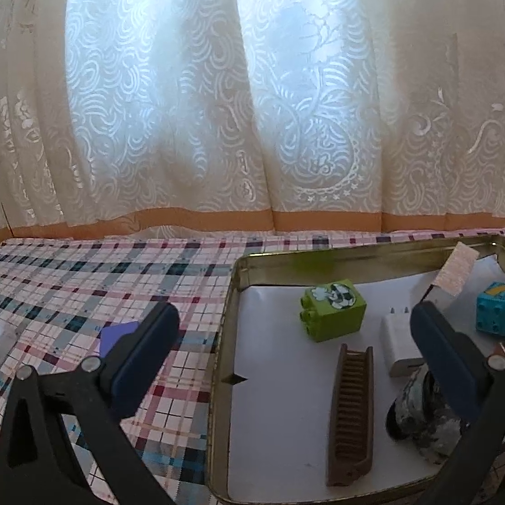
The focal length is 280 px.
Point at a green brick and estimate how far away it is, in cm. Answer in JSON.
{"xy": [334, 309], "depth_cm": 19.2}
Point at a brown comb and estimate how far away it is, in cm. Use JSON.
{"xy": [350, 409], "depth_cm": 13.3}
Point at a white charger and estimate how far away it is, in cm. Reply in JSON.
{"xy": [398, 339], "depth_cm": 17.5}
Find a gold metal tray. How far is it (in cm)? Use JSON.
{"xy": [229, 314], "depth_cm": 18.6}
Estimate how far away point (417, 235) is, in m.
0.36
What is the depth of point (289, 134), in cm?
32.2
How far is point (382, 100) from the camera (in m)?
0.31
